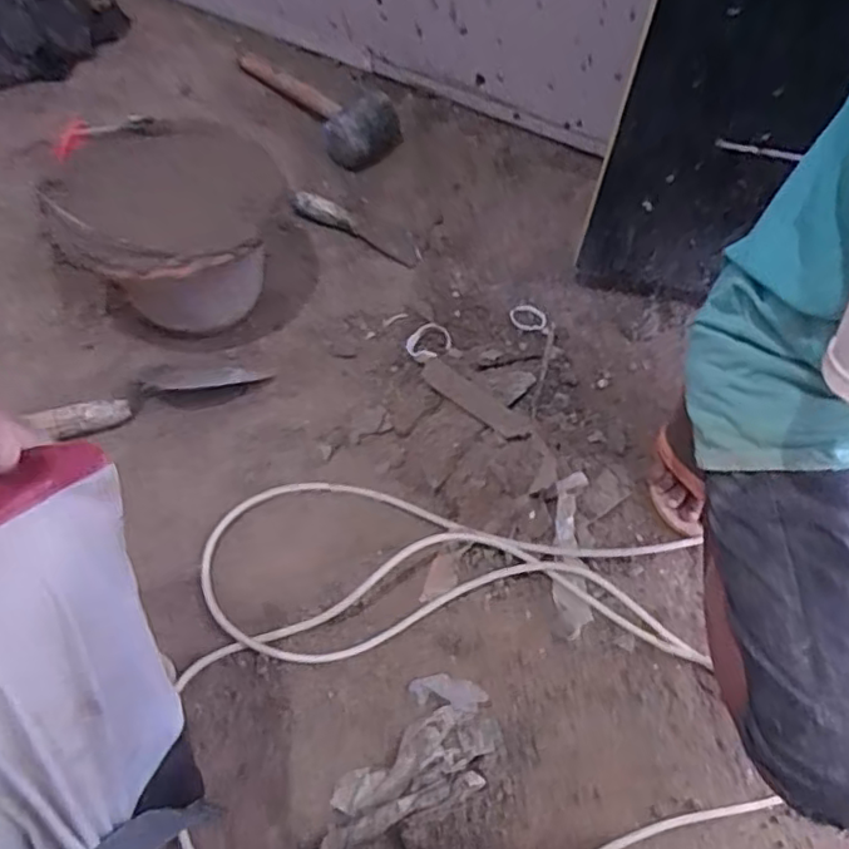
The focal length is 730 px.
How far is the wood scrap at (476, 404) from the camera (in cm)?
90.1
